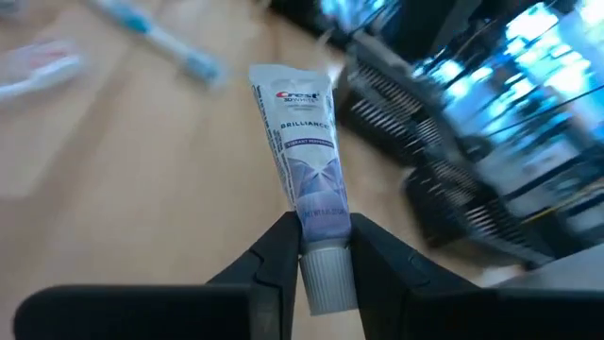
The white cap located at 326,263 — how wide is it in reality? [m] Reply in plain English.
Around 0.015 meters across.
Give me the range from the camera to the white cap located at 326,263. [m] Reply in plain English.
It's roughly 0.091 meters from the lens.
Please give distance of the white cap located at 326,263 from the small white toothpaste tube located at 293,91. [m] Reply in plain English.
Estimated: 0.067 meters.
